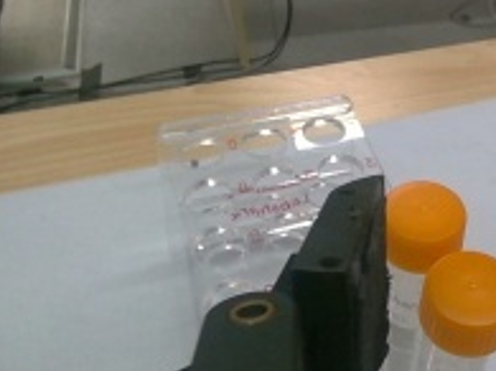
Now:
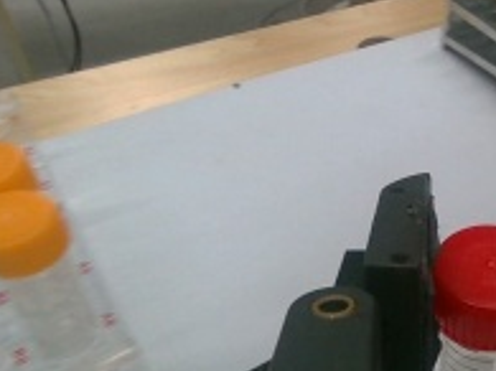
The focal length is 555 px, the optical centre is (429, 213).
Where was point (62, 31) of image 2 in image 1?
[278, 4]
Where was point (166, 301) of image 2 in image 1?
hidden
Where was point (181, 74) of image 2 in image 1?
[440, 77]
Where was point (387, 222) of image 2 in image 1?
on the gripper
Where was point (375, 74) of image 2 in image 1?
out of view
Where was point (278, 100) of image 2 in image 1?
out of view
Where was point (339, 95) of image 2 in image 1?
out of view
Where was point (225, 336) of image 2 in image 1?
out of view
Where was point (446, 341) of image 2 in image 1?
on the gripper
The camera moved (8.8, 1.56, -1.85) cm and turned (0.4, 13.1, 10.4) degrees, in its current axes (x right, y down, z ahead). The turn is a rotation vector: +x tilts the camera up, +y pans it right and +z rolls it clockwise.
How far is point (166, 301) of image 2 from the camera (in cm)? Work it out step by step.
Same point in image 1: hidden, so can't triangulate
Depth by eye ≈ 26.0 cm
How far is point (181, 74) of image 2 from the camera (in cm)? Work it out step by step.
Same point in image 1: (440, 77)
Lens distortion: small
Corrected for the turn = (440, 77) rotated by (-0.4, -13.1, -10.4) degrees = (287, 89)
Parallax in x = 287 - 181 = 106 px
Pixels from centre = 287 - 429 = -142 px
Depth = (focal length · move right - pixels from centre · move ahead) / parallax = (555 · 8.8 - (-142) · (-1.85)) / 106 = (4884 - 262.7) / 106 = 4621.3 / 106 = 43.6 cm
